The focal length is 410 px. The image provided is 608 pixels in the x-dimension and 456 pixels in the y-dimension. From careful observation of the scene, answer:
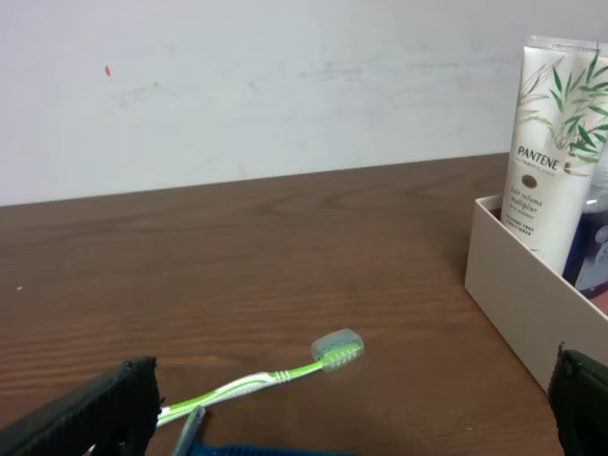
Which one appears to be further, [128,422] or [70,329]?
[70,329]

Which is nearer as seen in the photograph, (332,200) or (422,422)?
(422,422)

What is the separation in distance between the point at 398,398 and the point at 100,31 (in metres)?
0.531

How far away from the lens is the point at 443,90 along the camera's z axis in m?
0.573

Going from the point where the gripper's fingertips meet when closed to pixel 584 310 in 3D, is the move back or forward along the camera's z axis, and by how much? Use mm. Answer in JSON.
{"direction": "forward", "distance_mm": 119}

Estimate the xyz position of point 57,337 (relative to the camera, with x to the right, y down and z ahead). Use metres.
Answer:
(-0.212, 0.095, 0.378)

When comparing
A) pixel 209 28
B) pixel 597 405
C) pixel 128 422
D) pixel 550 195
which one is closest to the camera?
pixel 597 405

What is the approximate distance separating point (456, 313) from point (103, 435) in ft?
1.042

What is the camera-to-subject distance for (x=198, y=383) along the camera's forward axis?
1.037ft

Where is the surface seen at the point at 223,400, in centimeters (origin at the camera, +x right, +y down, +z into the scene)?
(-5.6, 12.3, 29.8)

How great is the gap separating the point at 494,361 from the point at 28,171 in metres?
0.635

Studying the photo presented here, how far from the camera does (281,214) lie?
53.0 cm

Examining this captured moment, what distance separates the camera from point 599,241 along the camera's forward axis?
29.2 centimetres

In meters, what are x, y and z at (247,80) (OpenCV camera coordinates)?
(-0.073, -0.196, 0.557)

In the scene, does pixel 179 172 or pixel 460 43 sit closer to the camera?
pixel 460 43

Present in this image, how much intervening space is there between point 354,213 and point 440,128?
21.4cm

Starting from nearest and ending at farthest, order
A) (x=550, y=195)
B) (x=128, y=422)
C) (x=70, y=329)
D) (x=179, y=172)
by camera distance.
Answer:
(x=128, y=422) → (x=550, y=195) → (x=70, y=329) → (x=179, y=172)

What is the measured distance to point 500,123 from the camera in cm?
60.1

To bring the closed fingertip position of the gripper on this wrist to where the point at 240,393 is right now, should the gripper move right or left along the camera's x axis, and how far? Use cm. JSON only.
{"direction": "left", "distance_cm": 5.4}

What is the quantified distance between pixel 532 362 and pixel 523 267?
0.071 metres

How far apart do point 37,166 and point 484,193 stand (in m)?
0.612

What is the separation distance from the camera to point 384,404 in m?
0.280

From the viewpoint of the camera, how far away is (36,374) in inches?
13.55

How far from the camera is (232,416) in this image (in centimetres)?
28.8

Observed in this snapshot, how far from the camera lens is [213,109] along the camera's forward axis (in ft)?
1.889

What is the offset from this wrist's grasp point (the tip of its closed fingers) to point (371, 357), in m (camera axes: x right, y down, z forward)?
(0.044, 0.067, 0.221)

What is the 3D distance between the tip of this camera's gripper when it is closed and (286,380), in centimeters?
22.4
